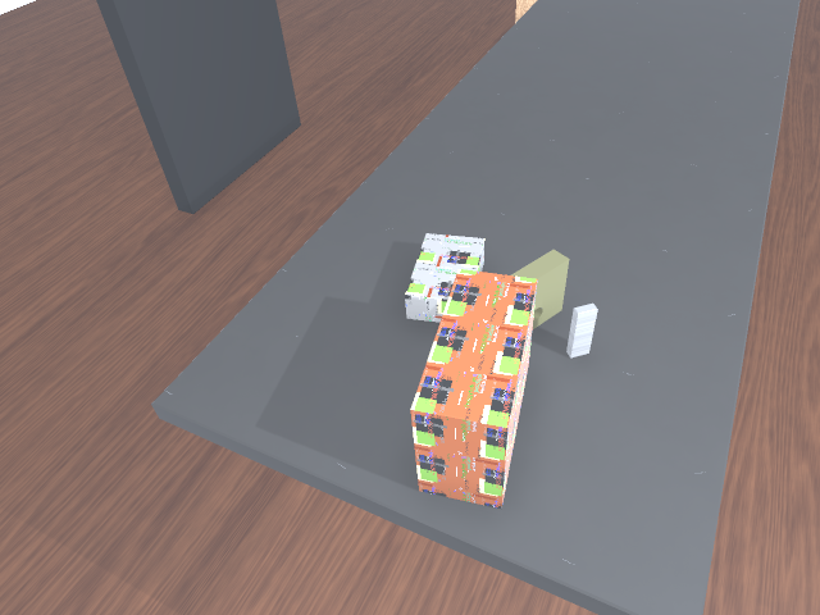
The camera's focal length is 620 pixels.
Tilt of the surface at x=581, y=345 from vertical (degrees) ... 0
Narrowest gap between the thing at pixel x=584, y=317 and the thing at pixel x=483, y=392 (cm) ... 4.7
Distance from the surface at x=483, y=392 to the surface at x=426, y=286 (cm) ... 24.7
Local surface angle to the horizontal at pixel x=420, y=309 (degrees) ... 90
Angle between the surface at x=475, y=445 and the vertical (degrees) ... 0
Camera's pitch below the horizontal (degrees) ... 44
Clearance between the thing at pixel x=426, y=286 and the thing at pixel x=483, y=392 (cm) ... 4.5
